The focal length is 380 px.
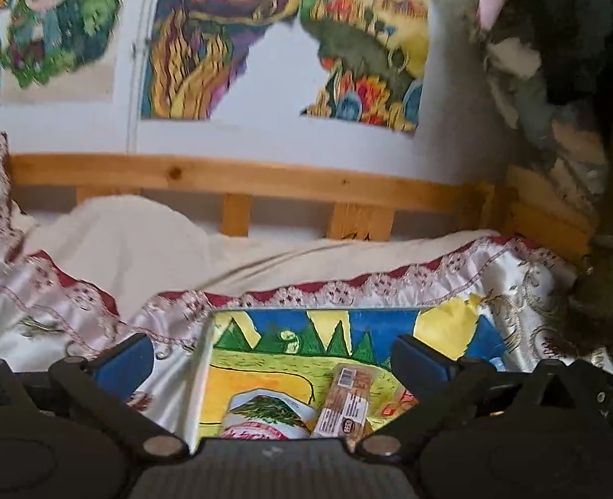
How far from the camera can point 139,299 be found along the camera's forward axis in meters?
0.44

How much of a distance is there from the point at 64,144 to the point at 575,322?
0.83m

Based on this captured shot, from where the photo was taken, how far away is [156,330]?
402 mm

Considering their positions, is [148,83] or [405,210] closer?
[148,83]

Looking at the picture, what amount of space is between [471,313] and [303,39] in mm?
516

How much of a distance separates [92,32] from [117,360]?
0.65 meters

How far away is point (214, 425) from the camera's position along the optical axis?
0.31 metres

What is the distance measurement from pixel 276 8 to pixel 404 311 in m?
0.54

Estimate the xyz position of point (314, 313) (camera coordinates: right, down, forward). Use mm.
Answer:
(11, 79, 462)

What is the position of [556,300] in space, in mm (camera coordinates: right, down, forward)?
(359, 71, 441)

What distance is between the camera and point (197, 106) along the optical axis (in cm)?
58.7

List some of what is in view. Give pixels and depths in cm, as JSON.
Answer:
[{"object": "drawing", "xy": [269, 340], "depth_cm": 43.8}]

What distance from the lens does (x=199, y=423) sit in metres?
0.31

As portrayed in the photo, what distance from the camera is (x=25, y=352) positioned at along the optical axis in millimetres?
279

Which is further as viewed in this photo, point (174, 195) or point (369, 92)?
point (369, 92)

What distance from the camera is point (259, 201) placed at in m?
0.61

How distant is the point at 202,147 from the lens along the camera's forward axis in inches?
24.09

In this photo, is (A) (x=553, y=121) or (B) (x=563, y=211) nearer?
(A) (x=553, y=121)
